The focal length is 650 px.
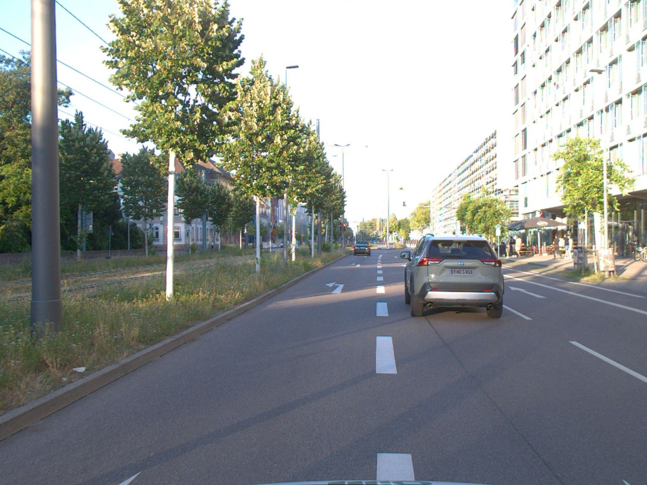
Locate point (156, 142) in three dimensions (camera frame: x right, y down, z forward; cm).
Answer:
(-341, -195, 1345)

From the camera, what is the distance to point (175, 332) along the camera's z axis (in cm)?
998

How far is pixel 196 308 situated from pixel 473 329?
4896mm

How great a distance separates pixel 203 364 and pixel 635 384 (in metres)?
4.95

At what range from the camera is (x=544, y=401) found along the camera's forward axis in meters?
6.22

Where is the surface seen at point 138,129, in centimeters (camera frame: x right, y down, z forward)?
(-371, -215, 1324)

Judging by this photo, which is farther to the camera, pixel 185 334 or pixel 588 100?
pixel 588 100

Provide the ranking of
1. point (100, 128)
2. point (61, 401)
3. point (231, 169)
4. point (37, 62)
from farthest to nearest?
1. point (100, 128)
2. point (231, 169)
3. point (37, 62)
4. point (61, 401)

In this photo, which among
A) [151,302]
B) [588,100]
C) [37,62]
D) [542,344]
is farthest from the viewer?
[588,100]

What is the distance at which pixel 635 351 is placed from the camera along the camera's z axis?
926 cm

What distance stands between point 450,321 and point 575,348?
3.22 m

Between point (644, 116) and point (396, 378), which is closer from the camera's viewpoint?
point (396, 378)

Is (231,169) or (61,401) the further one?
(231,169)

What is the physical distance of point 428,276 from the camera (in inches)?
478

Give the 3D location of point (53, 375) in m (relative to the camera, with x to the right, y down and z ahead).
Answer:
(-2.72, 1.28, 6.70)

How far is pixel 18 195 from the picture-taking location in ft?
171

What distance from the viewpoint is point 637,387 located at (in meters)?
6.88

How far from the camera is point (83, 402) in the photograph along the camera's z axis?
20.4ft

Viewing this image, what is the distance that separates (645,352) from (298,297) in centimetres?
974

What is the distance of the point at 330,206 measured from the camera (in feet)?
173

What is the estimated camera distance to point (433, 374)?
758 cm

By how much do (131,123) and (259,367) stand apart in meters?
7.02

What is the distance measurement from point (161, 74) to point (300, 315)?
528 centimetres
